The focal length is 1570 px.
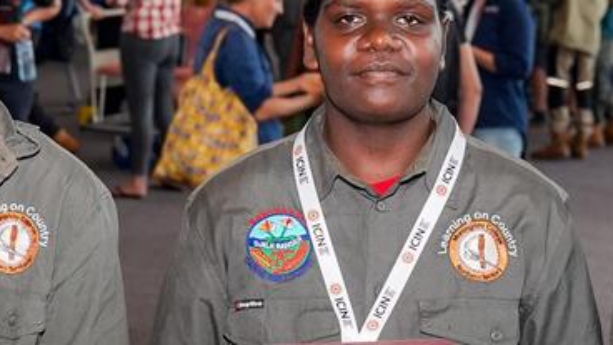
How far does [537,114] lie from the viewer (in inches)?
617

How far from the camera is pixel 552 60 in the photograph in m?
12.9

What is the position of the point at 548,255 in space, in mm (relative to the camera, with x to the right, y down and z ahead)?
(440, 151, 2842)

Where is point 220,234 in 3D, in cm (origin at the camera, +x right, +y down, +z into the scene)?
(-16, 11, 288)

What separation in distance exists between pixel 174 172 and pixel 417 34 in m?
7.80

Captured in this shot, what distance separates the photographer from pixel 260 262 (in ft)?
9.38

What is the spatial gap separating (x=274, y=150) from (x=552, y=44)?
32.9 ft

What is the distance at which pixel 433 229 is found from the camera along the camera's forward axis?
2834 millimetres

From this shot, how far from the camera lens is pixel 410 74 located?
9.33ft

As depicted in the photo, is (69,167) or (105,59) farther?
(105,59)

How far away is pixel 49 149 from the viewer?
295 centimetres

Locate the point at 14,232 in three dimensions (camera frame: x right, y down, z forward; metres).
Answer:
(-0.53, 0.11, 2.86)

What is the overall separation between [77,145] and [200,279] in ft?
33.2

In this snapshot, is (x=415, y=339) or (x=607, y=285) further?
(x=607, y=285)

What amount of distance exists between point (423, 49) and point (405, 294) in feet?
1.46

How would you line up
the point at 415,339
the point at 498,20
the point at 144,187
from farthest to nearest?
1. the point at 144,187
2. the point at 498,20
3. the point at 415,339

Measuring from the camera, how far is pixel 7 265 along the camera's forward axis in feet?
9.31

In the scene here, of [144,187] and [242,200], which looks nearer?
[242,200]

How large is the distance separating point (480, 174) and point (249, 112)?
5818mm

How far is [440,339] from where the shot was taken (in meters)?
2.79

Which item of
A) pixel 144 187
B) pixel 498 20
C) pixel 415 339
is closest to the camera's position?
pixel 415 339

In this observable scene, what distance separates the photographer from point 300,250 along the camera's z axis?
9.36 feet

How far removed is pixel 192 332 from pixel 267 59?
19.4 feet
